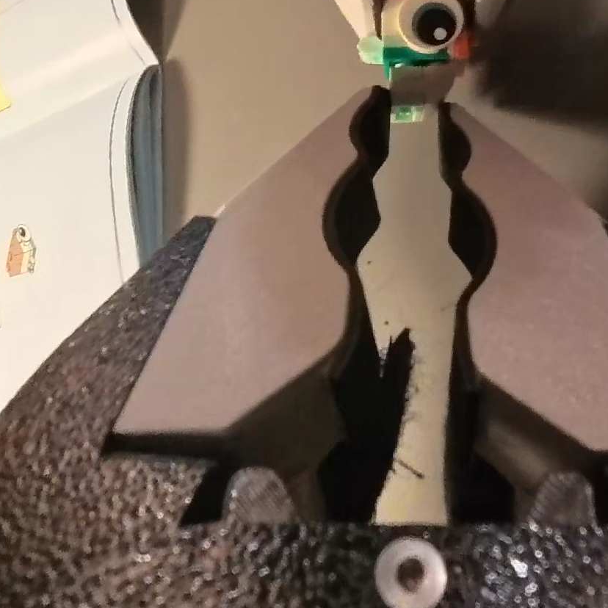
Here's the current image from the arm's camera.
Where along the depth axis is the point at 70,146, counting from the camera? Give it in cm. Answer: 24.7
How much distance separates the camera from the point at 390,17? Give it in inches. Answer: 5.2
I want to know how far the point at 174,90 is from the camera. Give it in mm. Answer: 228
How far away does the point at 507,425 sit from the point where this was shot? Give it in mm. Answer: 71
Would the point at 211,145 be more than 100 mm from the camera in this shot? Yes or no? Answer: yes
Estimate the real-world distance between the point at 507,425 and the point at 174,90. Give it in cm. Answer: 19.9
